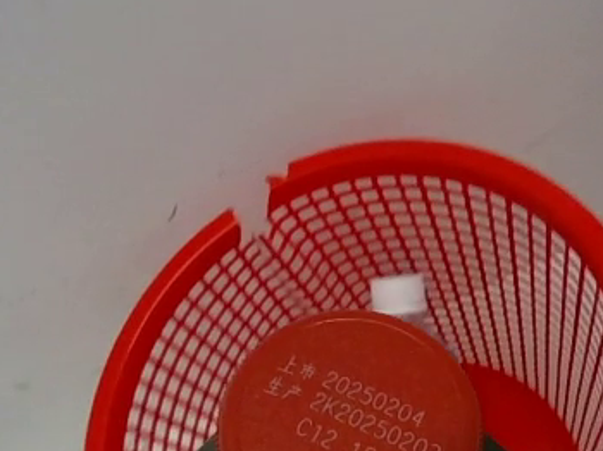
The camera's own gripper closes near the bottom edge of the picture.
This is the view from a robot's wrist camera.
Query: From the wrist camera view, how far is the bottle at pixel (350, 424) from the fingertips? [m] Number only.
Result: 0.05
